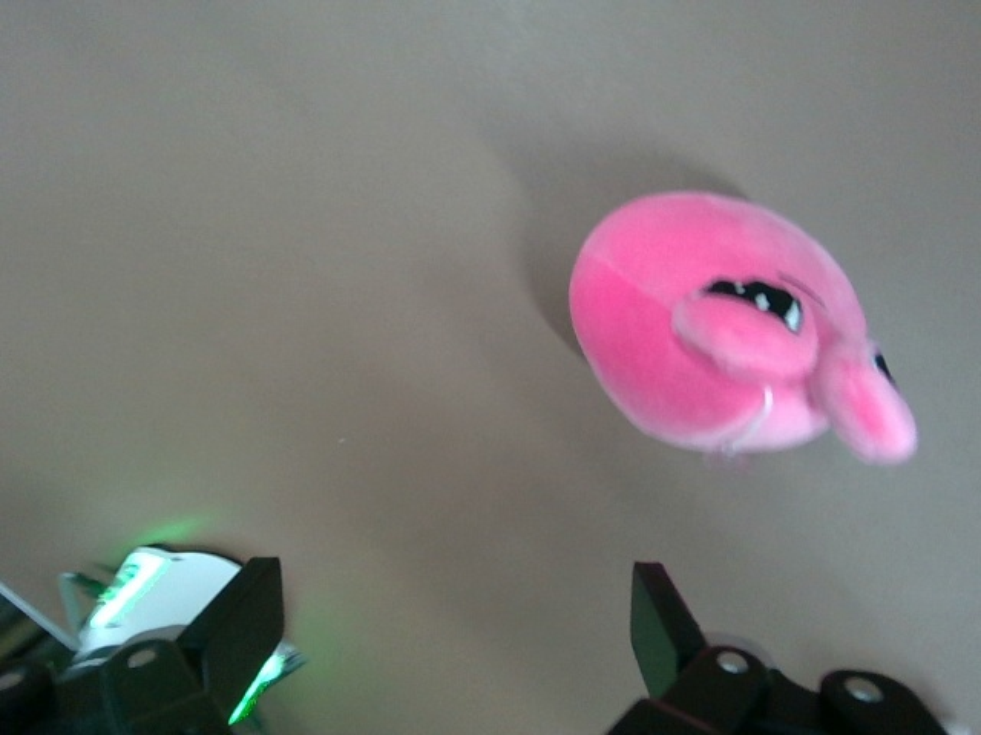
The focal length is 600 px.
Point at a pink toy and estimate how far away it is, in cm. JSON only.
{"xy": [721, 322], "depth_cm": 26.4}
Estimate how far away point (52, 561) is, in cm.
56.5
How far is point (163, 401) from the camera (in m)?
0.491
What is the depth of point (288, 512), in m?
0.517
